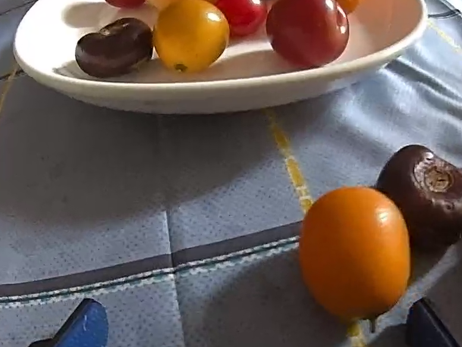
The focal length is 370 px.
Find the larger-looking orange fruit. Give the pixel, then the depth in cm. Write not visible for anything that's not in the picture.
(353, 252), 9 cm

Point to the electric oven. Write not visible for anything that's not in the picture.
not visible

